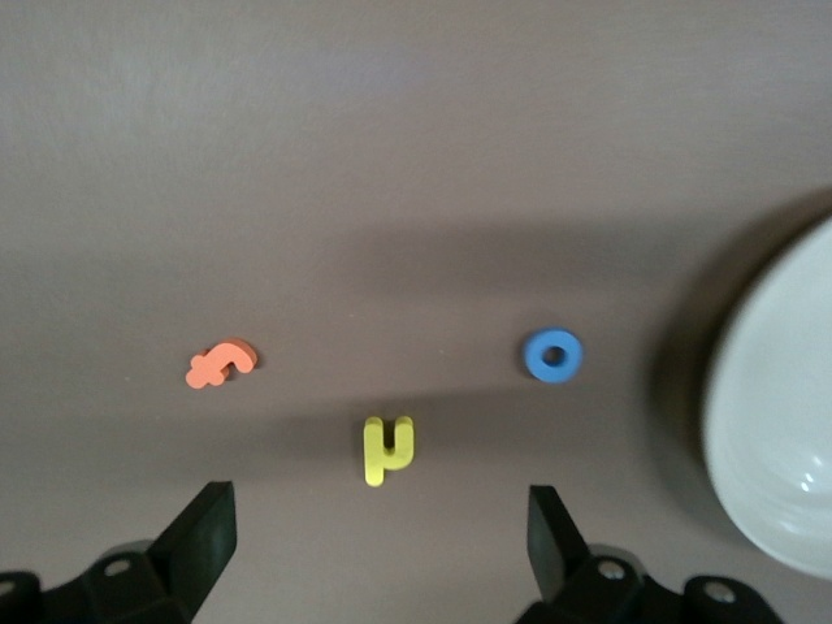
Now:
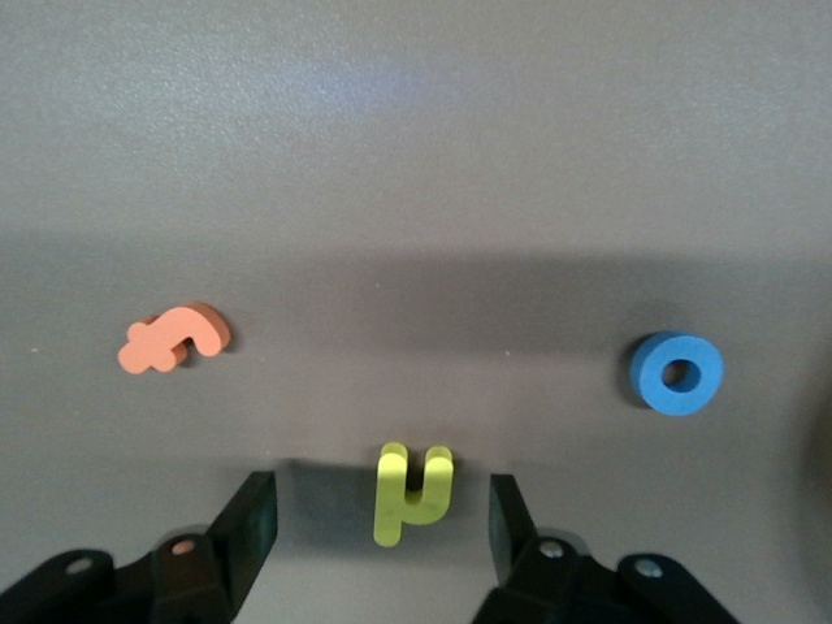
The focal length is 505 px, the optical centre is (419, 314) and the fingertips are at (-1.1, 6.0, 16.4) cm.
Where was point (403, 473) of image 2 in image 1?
[381, 436]
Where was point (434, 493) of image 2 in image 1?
[403, 447]
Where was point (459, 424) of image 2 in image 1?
[414, 399]
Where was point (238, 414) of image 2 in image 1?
[267, 408]
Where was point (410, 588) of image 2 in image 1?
[394, 512]
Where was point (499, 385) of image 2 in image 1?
[438, 372]
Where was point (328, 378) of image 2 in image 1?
[324, 379]
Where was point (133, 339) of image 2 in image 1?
[194, 367]
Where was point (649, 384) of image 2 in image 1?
[535, 363]
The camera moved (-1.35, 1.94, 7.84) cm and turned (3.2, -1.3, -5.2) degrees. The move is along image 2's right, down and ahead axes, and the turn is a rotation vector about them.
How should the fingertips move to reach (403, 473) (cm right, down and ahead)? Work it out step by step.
In image 1: (381, 436)
Lens distortion: small
Corrected for the turn = (381, 436) rotated by (-3.2, 1.3, 5.2) degrees = (380, 463)
Parallax in x = 380 - 403 = -23 px
Pixels from centre = 380 - 419 = -39 px
Depth = (focal length · move right - pixels from centre · move ahead) / parallax = (505 · (-1.35) - (-39) · 7.84) / (-23) = (-681.75 - (-305.76)) / (-23) = -375.99 / (-23) = 16.3 cm
Right of the camera = (x - centre x) · depth / focal length = (403 - 419) · 16.3 / 505 = -0.5 cm
Down from the camera = (y - centre y) · depth / focal length = (473 - 314) · 16.3 / 505 = 5.1 cm
Offset = (right, down, depth) - fingertips = (-0.5, 5.1, 16.3) - (-1.1, 6.0, 16.4) = (0.6, -0.9, -0.1) cm
Is that point where the fingertips would close? yes
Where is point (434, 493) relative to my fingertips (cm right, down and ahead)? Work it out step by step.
In image 1: (403, 447)
Lens distortion: small
Corrected for the turn = (403, 447) rotated by (-3.2, 1.3, 5.2) degrees = (401, 476)
Parallax in x = 401 - 434 = -33 px
Pixels from centre = 401 - 419 = -18 px
Depth = (focal length · move right - pixels from centre · move ahead) / parallax = (505 · (-1.35) - (-18) · 7.84) / (-33) = (-681.75 - (-141.12)) / (-33) = -540.63 / (-33) = 16.4 cm
Right of the camera = (x - centre x) · depth / focal length = (434 - 419) · 16.4 / 505 = 0.5 cm
Down from the camera = (y - centre y) · depth / focal length = (493 - 314) · 16.4 / 505 = 5.8 cm
Offset = (right, down, depth) - fingertips = (0.5, 5.8, 16.4) - (-1.1, 6.0, 16.4) = (1.6, -0.2, 0.0) cm
Is that point where the fingertips would close? yes
